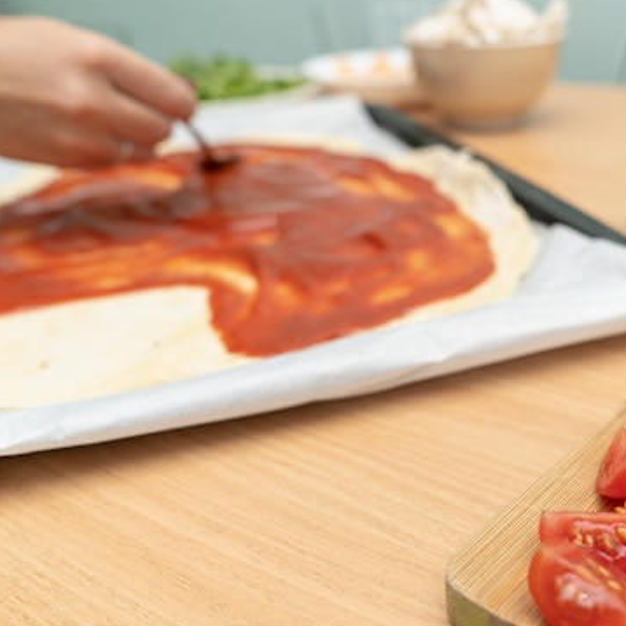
**camera to the green leafy garnish at (x=229, y=77) distance pls
Answer in inches. Round it. Format: JSON**
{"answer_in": 37}

**Is it point (x=28, y=500) or point (x=598, y=375) that's farther from the camera? Format: JSON**
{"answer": "point (x=598, y=375)"}

**How far is point (x=27, y=523) from me, looking through this camera in inches? Round it. Format: JSON**
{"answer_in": 17}

**Say how far point (x=28, y=500) is from the green leafy garnish at (x=229, y=77). Answer in inches. Round it. Format: JSON**
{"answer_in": 22}

**Point (x=359, y=299) — depth in inches? Round it. Format: JSON**
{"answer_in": 22}

